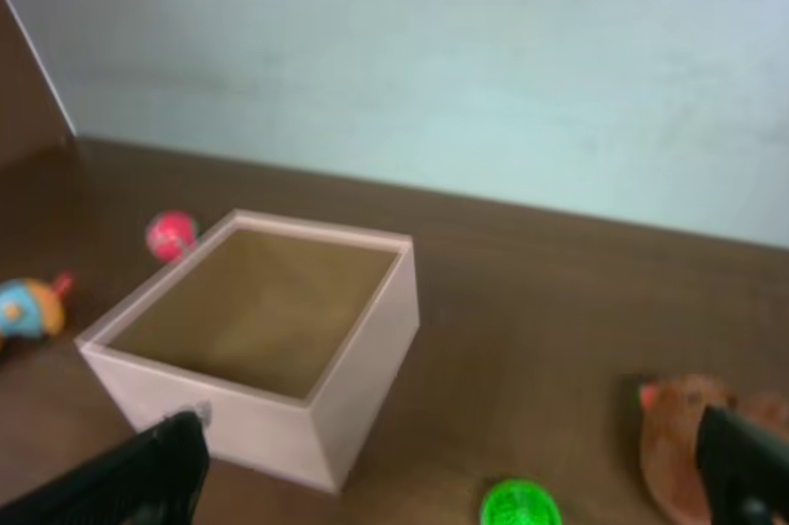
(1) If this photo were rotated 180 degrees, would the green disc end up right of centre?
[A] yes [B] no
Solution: B
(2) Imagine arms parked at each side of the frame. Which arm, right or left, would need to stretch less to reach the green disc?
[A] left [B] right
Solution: B
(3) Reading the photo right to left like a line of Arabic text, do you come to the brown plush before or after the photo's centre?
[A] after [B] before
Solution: B
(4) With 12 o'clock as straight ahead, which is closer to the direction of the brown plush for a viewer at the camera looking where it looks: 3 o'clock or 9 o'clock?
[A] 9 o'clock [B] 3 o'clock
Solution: B
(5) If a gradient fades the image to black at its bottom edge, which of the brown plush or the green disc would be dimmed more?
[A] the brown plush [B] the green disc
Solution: B
